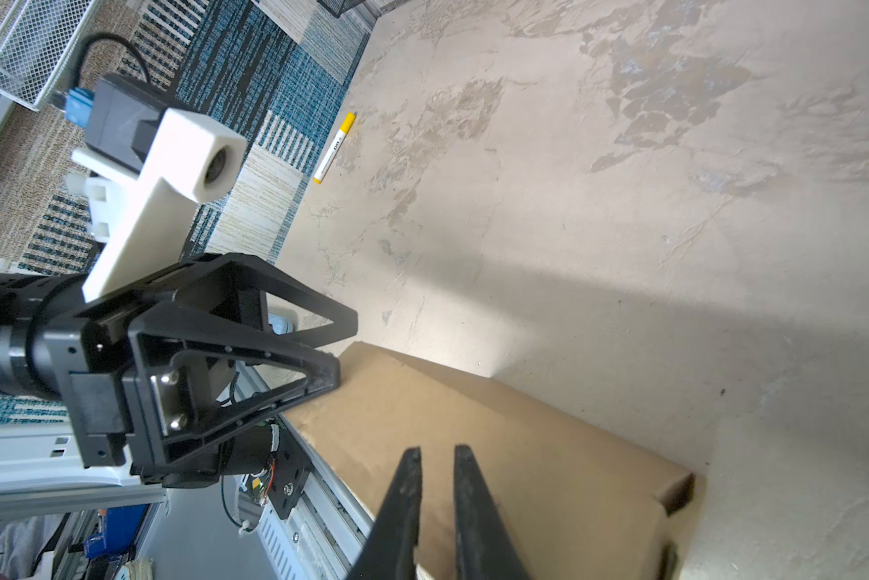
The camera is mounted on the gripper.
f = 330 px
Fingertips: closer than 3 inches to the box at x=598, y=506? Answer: yes
